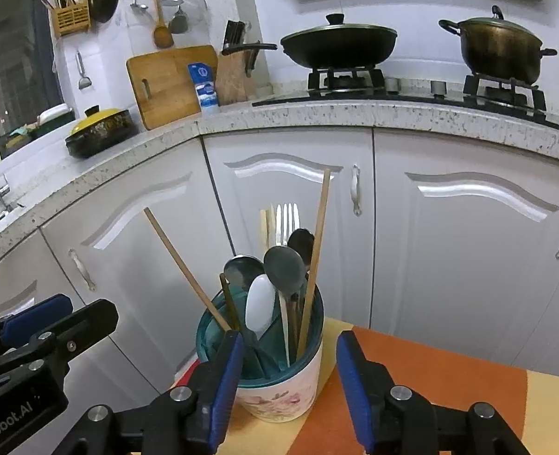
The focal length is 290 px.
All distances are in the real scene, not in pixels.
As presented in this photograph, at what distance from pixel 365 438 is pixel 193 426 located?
49 millimetres

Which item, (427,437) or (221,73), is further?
(221,73)

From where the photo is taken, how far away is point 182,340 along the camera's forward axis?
774 mm

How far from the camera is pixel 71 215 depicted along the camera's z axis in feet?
1.519

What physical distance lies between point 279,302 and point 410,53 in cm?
97.6

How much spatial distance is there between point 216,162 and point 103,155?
31.0 centimetres

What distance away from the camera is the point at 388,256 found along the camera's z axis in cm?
60.6

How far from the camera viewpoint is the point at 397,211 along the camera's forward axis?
54.2 centimetres

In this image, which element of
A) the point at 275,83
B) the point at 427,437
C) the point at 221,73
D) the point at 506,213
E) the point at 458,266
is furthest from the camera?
the point at 275,83

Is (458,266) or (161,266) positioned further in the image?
(161,266)

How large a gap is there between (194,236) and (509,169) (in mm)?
758

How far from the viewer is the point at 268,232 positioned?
273 mm

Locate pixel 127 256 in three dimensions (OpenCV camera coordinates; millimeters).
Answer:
(-352, 58, 595)

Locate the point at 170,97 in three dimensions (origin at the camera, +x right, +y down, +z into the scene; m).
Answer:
(-0.383, -0.473, 0.896)

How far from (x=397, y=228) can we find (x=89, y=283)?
66.3 cm

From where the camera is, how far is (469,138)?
1.268 feet

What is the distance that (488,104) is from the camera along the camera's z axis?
1.448 ft

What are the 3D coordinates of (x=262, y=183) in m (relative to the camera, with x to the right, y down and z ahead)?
(-0.042, -0.110, 0.701)

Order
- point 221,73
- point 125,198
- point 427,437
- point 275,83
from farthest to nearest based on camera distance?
point 275,83 > point 221,73 > point 125,198 > point 427,437

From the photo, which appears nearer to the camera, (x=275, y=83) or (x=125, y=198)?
(x=125, y=198)

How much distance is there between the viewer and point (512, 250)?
419 millimetres

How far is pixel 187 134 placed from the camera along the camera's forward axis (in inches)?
26.19

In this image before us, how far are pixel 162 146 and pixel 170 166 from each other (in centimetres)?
6.5
